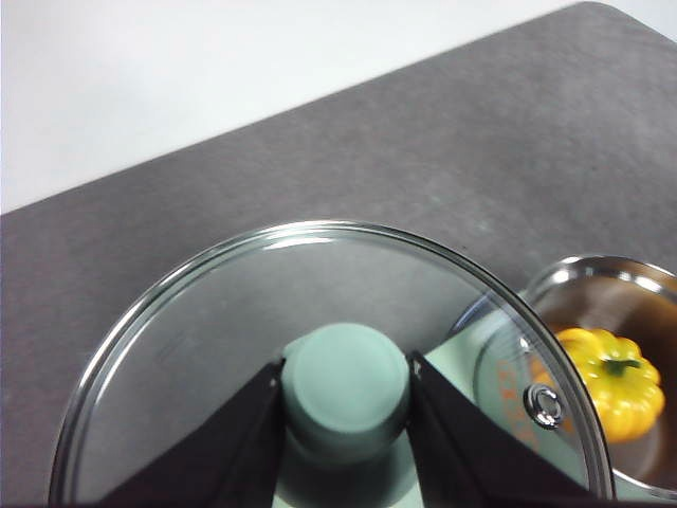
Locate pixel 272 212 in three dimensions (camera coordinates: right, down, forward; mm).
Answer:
(-82, -46, 527)

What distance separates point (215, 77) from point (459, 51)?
39.6 cm

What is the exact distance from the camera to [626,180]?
1.949 ft

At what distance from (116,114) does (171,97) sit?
0.06 meters

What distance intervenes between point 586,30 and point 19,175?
33.06 inches

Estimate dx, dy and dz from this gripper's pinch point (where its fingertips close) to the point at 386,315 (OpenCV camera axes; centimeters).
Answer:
(1.4, -0.7, 5.5)

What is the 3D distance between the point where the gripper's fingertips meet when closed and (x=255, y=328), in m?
0.06

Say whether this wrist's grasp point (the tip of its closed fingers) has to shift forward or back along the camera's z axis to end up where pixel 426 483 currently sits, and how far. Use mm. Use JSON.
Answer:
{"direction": "back", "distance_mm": 23}

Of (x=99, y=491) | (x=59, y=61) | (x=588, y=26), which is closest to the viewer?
(x=99, y=491)

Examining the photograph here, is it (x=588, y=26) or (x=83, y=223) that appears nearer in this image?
(x=83, y=223)

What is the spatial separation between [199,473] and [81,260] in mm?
465

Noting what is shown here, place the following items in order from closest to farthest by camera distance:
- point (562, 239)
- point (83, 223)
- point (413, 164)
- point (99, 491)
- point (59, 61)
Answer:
point (99, 491)
point (59, 61)
point (83, 223)
point (562, 239)
point (413, 164)

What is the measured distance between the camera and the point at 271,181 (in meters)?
0.55

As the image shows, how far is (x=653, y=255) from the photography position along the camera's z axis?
52.9 centimetres

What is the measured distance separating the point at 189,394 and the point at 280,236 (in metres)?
0.06

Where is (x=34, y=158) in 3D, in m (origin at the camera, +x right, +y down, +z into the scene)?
(-0.306, -0.094, 0.473)

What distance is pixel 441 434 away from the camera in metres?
0.09

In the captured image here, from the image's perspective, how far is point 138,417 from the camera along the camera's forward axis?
146 millimetres

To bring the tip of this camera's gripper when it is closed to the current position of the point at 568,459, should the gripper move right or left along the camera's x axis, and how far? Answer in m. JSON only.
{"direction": "right", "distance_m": 0.065}

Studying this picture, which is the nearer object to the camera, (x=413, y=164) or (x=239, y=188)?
(x=239, y=188)

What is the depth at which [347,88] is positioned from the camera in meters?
0.67

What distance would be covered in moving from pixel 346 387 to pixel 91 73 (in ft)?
1.49

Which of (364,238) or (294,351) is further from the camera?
(364,238)

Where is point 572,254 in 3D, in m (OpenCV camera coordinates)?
(0.244, 0.000, 0.521)

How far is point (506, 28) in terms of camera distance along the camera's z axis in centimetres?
78.0

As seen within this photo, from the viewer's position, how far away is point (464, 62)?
2.351ft

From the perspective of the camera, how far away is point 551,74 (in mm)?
715
